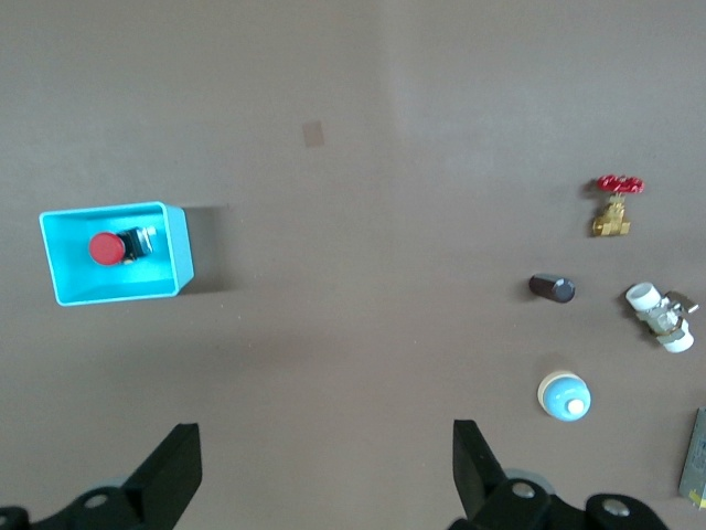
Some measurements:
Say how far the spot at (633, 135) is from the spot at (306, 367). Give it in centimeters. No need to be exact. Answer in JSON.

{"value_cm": 52}

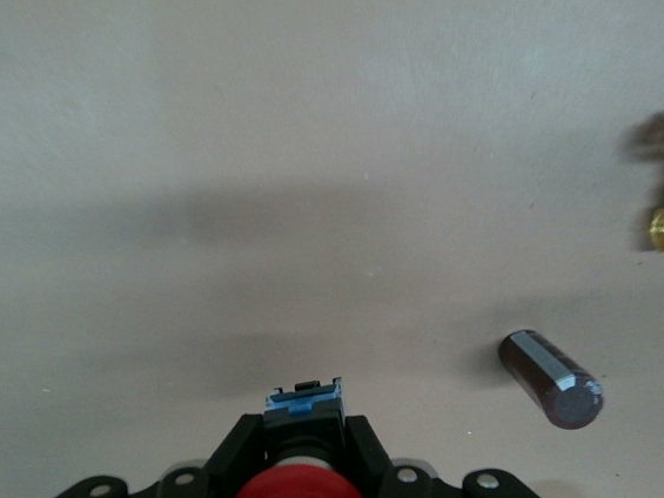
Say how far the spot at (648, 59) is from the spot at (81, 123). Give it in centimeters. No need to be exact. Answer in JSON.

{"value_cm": 30}

